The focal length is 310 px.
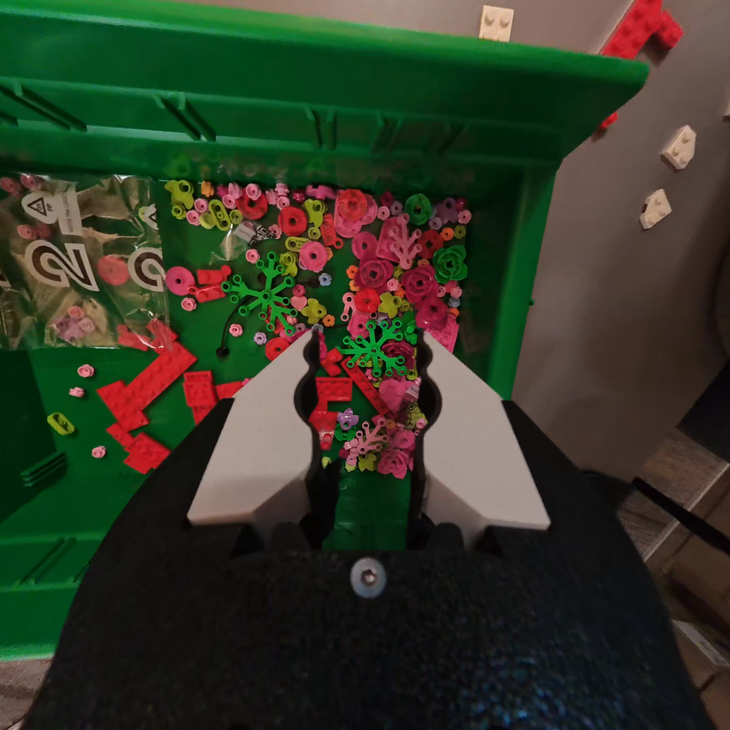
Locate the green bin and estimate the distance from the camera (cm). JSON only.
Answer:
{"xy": [316, 91], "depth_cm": 9.1}

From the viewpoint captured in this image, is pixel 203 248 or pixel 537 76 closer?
pixel 537 76

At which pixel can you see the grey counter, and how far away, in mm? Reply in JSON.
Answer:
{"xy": [632, 276], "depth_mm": 206}

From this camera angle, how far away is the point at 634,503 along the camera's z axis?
134.1 cm

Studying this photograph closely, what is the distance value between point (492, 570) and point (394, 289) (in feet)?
0.510

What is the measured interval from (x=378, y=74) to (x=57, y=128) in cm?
12.3

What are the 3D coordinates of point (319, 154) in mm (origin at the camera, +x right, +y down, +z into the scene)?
(-19, -89, 130)

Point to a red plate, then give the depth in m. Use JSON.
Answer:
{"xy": [332, 389], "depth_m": 0.204}

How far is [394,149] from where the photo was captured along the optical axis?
0.124 m

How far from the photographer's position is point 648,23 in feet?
0.507

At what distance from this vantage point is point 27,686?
136.2cm

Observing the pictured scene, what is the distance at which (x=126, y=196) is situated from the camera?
154 mm

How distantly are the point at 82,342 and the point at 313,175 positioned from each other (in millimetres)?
160

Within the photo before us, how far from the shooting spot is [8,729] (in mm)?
1391

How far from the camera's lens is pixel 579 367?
22.4 centimetres

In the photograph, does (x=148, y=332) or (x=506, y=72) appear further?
(x=148, y=332)

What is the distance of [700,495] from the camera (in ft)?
4.432

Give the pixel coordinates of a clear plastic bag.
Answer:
[79, 256]

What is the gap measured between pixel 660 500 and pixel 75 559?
105.6 centimetres

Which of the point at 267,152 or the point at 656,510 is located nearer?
the point at 267,152

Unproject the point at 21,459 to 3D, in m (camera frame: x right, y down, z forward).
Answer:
(-0.204, 0.056, 0.181)
